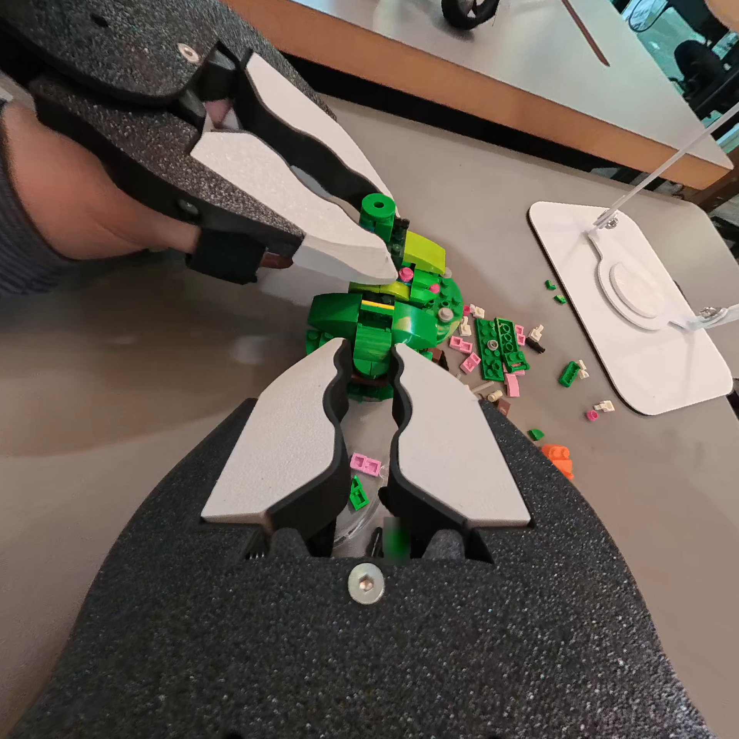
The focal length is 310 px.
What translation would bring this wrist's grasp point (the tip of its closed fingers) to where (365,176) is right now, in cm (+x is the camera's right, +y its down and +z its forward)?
(-0.2, -7.9, 0.0)

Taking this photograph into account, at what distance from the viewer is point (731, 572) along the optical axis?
0.218 m

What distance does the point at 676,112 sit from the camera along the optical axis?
425 millimetres

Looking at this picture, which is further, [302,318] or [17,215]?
[302,318]

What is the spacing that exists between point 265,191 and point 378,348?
71 millimetres

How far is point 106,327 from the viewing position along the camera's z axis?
0.158 m

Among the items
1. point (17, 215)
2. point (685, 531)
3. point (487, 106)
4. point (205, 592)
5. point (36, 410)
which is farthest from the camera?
point (487, 106)

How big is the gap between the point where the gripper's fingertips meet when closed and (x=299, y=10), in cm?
28.5

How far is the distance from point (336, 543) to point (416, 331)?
11.1 centimetres

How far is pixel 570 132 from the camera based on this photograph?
34.1cm

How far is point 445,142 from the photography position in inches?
12.33

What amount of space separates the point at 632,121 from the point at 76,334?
0.562 metres

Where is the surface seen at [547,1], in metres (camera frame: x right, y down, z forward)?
(0.254, -0.526, 0.444)

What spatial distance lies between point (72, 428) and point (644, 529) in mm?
337

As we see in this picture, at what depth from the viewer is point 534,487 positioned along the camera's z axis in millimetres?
69

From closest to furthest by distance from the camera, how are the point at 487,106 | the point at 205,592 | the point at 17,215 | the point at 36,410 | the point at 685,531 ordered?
the point at 205,592, the point at 17,215, the point at 36,410, the point at 685,531, the point at 487,106

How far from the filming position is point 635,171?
403mm

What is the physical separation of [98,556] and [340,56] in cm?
37.8

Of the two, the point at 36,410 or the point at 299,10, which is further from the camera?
the point at 299,10

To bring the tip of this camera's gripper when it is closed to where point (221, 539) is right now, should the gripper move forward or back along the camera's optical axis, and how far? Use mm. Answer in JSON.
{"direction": "back", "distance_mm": 84}

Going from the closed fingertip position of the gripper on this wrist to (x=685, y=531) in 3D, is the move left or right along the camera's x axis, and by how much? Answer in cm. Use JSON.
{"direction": "right", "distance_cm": 22.4}

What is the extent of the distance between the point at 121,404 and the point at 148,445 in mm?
24

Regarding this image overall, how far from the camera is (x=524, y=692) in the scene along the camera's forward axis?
0.039 m

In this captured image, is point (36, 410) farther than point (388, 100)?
No

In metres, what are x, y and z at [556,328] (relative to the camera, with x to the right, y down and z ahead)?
(0.157, -0.034, 0.260)

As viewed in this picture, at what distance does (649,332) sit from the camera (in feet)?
0.949

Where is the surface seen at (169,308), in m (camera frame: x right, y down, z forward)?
(-0.111, -0.034, 0.171)
